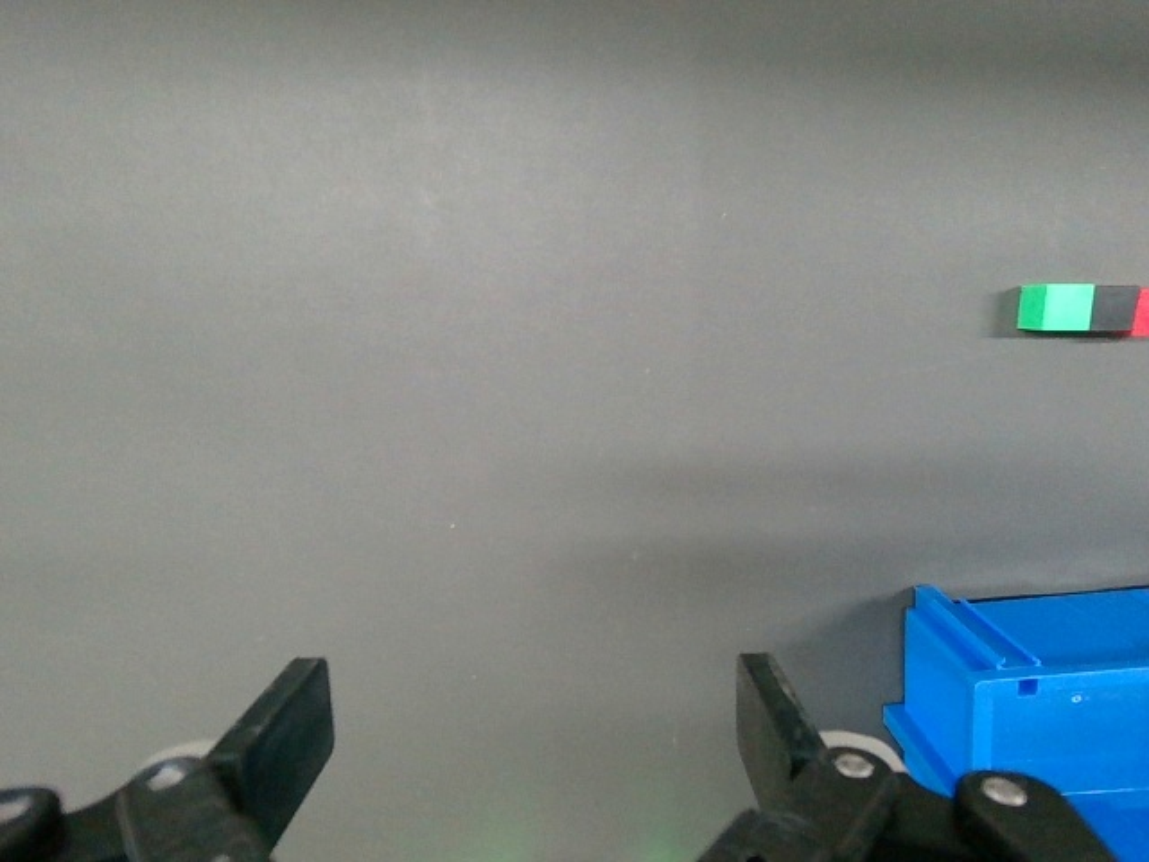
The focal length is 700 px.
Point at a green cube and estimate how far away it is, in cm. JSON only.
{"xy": [1051, 306], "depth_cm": 55.0}
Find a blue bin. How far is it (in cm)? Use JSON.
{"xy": [1031, 686], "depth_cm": 49.9}
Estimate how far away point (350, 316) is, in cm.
56.3
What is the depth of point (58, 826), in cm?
10.0
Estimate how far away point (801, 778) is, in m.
0.105
